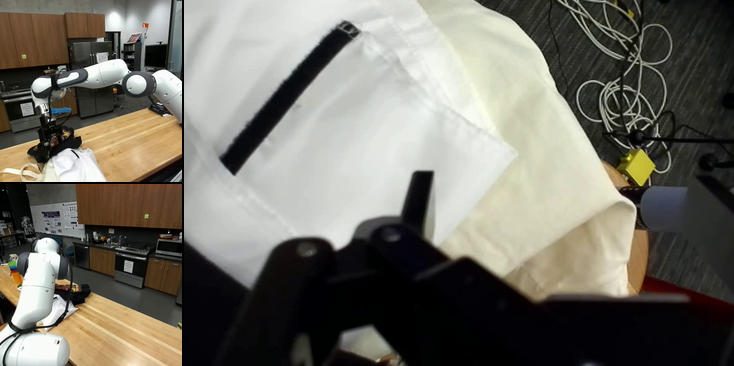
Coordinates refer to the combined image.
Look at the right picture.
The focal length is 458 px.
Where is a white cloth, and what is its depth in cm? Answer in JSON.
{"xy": [360, 135], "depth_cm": 24.4}
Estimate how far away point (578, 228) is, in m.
0.317
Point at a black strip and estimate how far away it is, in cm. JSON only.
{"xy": [287, 97], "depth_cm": 22.1}
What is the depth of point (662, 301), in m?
0.095
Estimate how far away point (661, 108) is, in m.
1.706
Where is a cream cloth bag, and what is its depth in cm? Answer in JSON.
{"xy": [516, 103], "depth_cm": 33.5}
